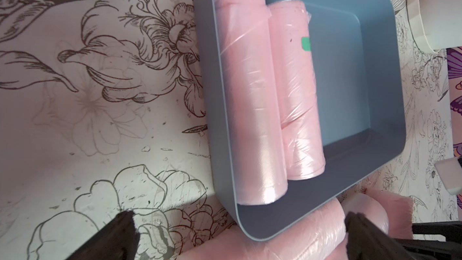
Should the camera swing right or left to carry the slate-blue storage box seen at (x=346, y=85) away from the centre of the view? left
If this photo were mirrored left to right, would the part of the slate-blue storage box seen at (x=346, y=85) end up on the right half? no
